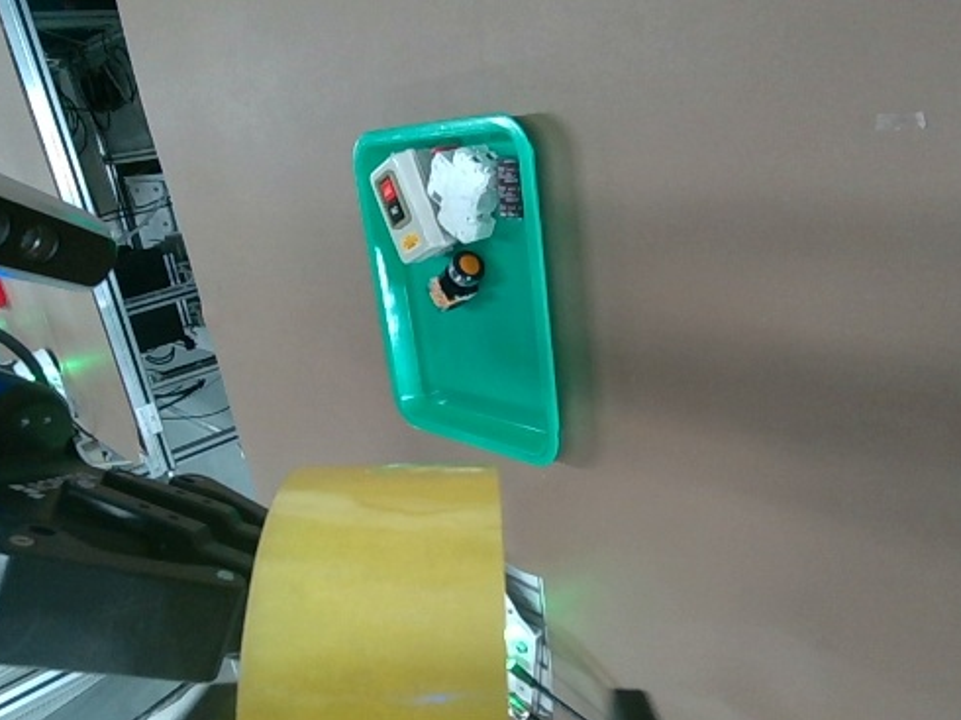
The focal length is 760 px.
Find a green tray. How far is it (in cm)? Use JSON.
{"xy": [473, 363], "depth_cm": 84.2}
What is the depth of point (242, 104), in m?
1.005
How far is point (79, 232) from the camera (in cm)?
23.6
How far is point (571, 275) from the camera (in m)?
0.694
